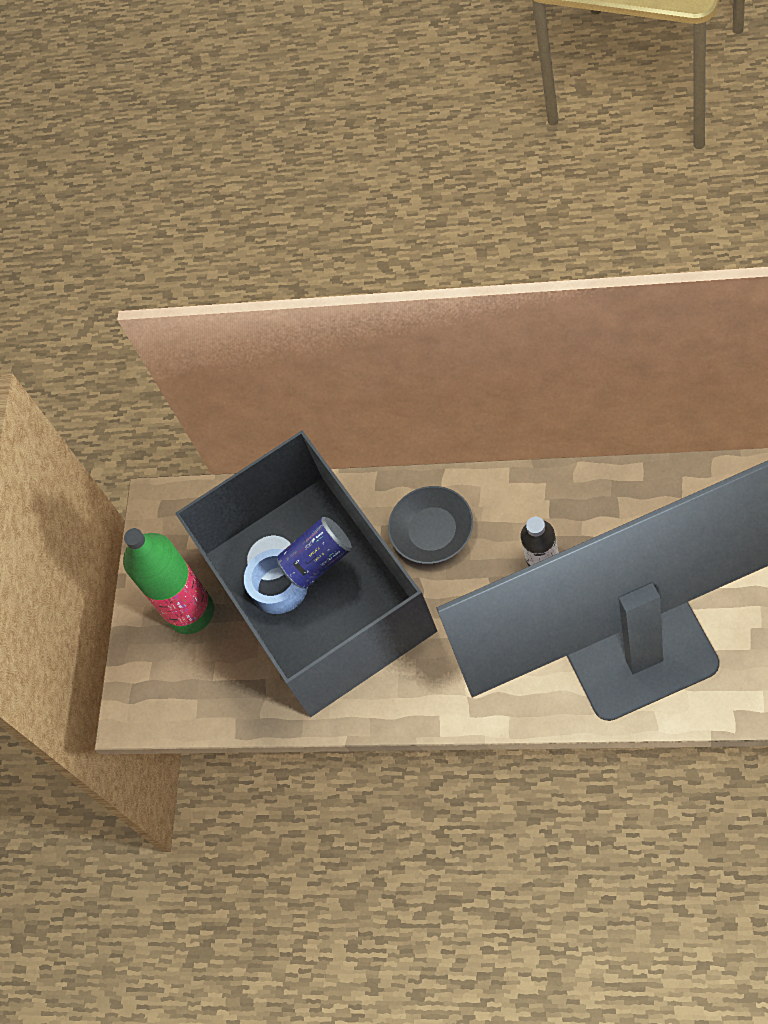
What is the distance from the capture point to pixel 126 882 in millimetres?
3200

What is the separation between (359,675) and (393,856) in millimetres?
734

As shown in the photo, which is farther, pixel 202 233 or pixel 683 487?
pixel 202 233

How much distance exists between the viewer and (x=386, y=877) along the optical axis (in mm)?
3104

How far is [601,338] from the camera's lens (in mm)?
2808

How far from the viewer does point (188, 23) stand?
168.50 inches

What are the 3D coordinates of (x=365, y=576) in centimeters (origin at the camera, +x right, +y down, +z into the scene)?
(-3.2, 11.3, 264.4)

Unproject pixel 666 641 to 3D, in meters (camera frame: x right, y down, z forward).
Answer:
(0.464, 0.213, 2.484)

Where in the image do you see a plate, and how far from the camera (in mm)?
(430, 524), 2665 mm

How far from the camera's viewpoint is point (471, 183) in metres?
3.849

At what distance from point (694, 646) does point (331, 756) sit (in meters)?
1.033

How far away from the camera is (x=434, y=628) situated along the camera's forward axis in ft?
8.398

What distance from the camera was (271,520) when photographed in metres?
2.728

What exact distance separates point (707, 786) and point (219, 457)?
48.82 inches

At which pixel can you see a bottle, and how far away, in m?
[167,581], 2.477 m

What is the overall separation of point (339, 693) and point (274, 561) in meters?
0.273

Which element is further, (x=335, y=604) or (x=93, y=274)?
(x=93, y=274)

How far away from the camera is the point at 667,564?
2.213m

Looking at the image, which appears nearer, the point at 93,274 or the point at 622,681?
the point at 622,681
